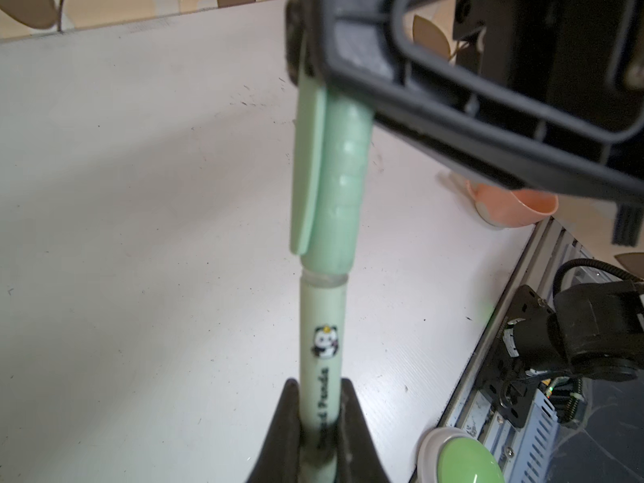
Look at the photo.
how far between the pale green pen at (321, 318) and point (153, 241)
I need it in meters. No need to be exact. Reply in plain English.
The distance of the pale green pen at (321, 318) from point (153, 241) is about 0.31 meters.

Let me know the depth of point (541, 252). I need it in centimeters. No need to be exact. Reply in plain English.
Seen from the camera, point (541, 252) lies at a depth of 50 centimeters.

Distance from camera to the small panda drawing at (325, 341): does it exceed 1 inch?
yes

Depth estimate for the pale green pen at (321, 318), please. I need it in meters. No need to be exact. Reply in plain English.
In camera coordinates, the pale green pen at (321, 318) has a depth of 0.06 meters.

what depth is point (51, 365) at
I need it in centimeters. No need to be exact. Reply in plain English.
The depth of point (51, 365) is 23 centimeters.

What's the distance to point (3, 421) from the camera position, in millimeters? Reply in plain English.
Looking through the camera, point (3, 421) is about 212 millimeters away.

